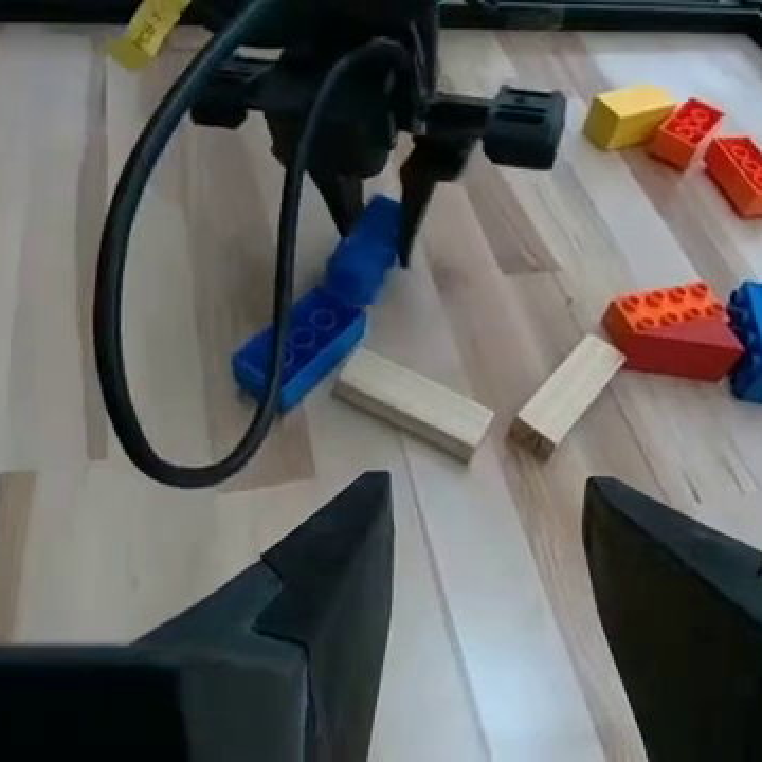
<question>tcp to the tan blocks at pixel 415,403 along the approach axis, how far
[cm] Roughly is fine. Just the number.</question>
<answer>21</answer>
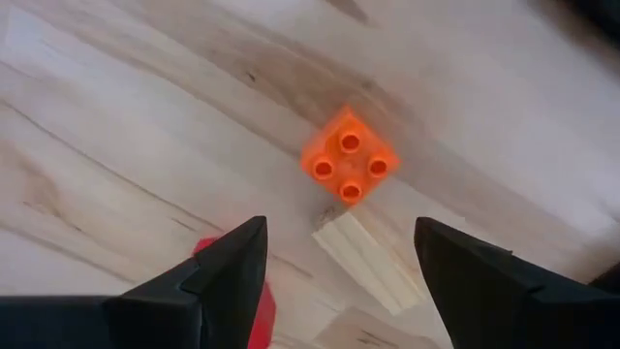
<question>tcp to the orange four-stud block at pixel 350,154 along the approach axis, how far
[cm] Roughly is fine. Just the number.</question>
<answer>3</answer>
